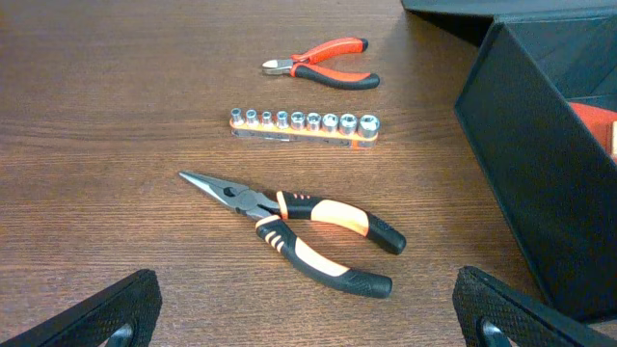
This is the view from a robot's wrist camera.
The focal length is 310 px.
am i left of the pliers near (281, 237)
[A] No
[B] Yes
A
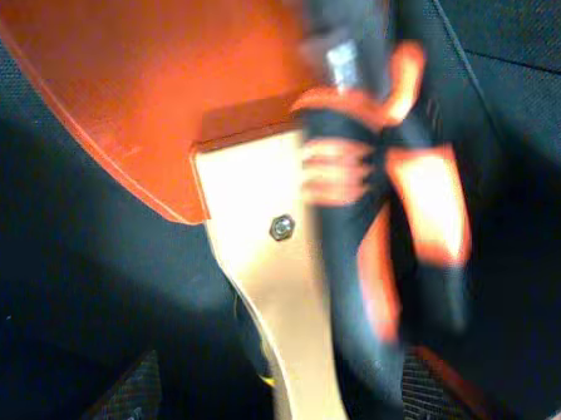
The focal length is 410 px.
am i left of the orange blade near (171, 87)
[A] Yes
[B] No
B
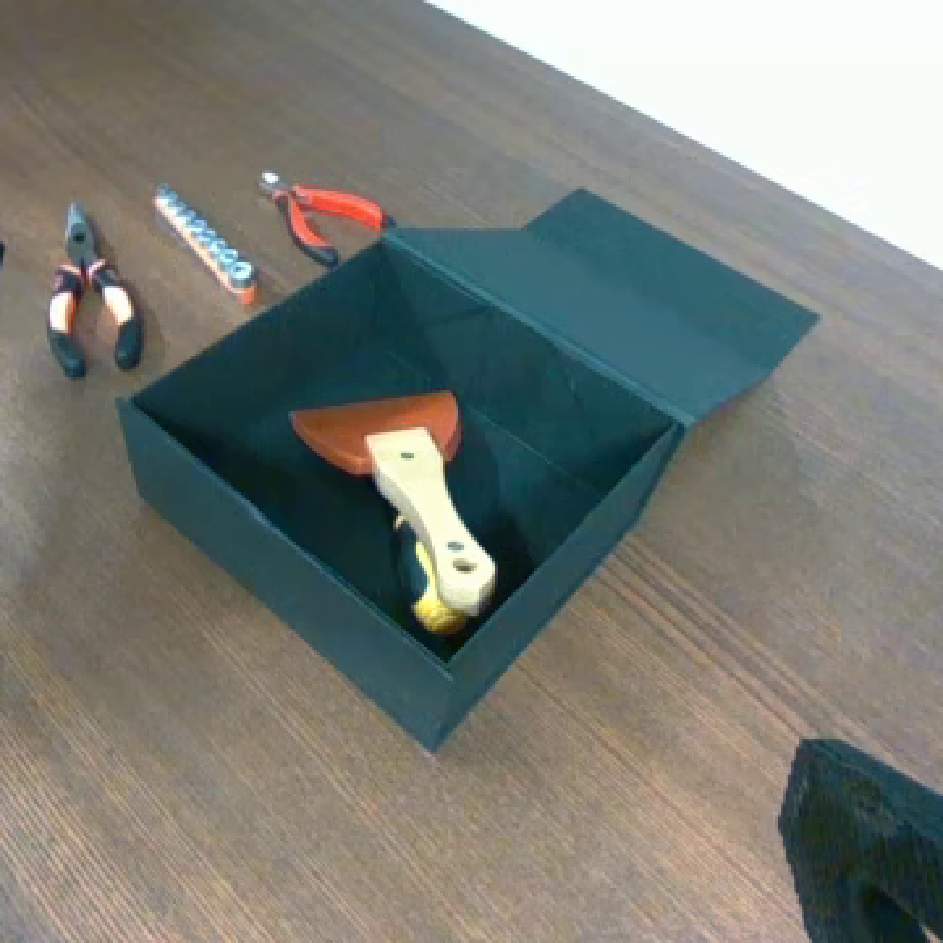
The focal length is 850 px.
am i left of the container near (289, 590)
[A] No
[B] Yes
A
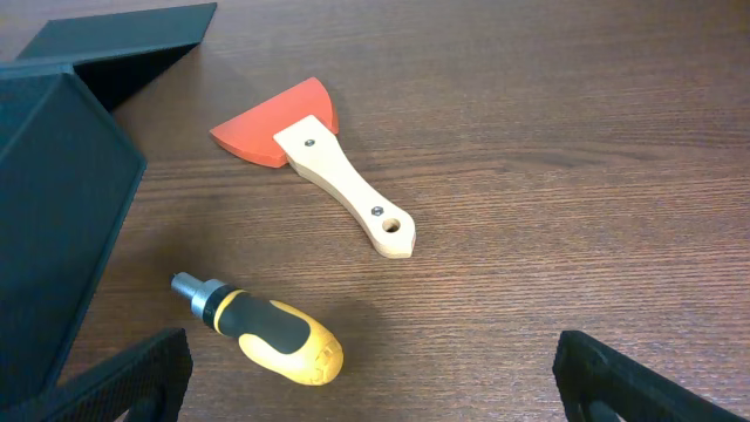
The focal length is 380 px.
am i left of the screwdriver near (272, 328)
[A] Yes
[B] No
B
